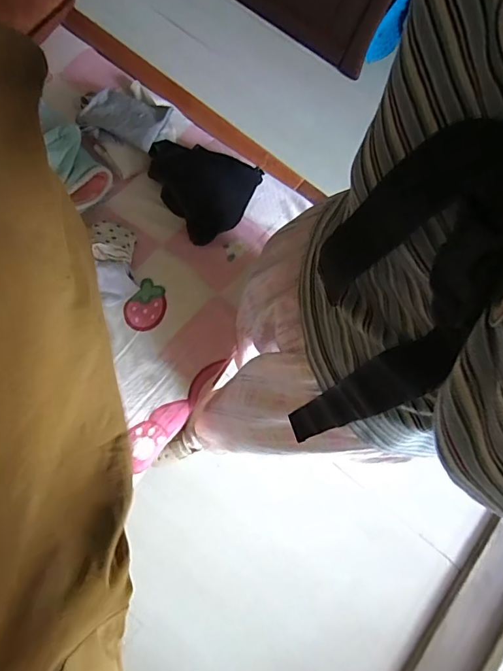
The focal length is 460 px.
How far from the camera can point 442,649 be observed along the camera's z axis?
4.480 ft

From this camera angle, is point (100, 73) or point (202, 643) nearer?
point (100, 73)

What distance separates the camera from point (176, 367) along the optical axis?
2.822ft

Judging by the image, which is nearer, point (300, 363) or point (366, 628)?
point (300, 363)

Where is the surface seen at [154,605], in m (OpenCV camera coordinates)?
(-0.266, 0.691, 1.330)

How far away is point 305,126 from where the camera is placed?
5.275 ft

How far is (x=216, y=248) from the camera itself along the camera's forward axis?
2.894ft

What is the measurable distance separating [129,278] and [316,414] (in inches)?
18.89

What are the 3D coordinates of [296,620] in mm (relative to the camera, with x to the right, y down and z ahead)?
(104, 732, 1399)

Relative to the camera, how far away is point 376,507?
140.4 cm

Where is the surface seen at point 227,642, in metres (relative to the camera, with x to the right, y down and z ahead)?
(-0.077, 0.780, 1.368)

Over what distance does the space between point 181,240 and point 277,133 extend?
94.3 cm

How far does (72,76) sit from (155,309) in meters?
0.548

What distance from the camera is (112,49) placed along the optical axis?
892 mm

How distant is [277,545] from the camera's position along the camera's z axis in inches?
55.42

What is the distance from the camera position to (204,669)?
1347 millimetres

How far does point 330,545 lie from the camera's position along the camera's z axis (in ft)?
4.632

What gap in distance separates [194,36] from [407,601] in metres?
1.684

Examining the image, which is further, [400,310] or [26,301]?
[26,301]

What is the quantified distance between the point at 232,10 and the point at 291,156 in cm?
55.4

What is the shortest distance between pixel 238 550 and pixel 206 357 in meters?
0.751

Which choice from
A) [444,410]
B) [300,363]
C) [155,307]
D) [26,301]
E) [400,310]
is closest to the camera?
[444,410]

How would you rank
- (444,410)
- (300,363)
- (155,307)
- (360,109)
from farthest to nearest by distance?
(360,109)
(155,307)
(300,363)
(444,410)
